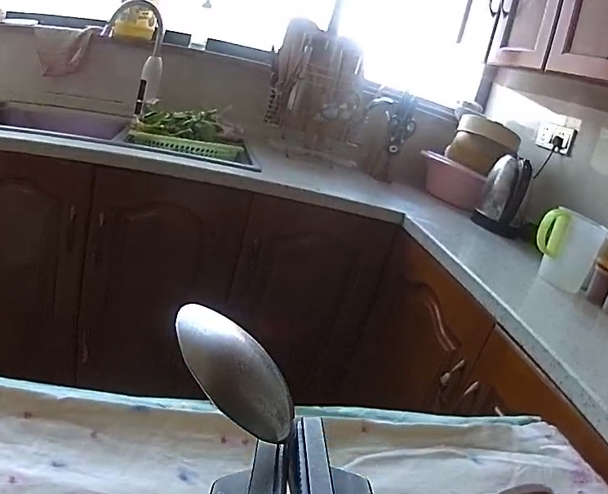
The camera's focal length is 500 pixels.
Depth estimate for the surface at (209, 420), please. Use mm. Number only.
387
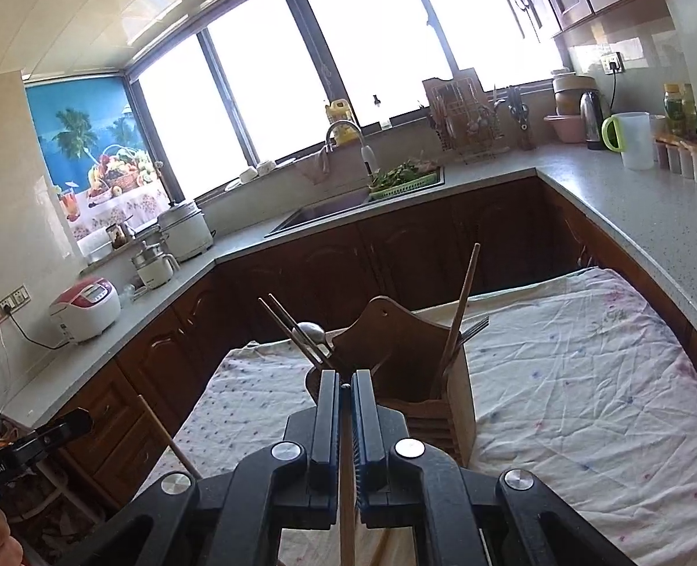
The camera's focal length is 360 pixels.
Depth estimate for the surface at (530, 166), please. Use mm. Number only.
1116
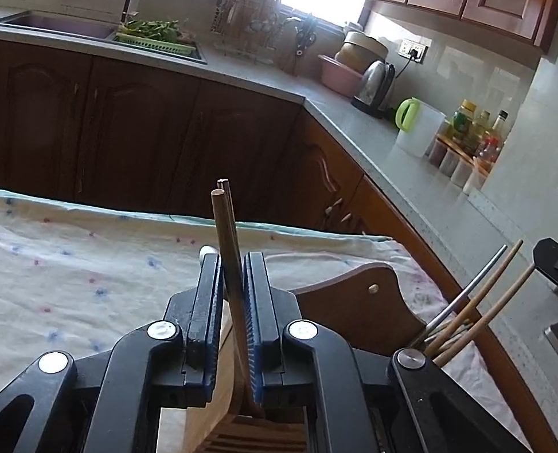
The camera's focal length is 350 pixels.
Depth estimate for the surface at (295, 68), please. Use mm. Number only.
1453
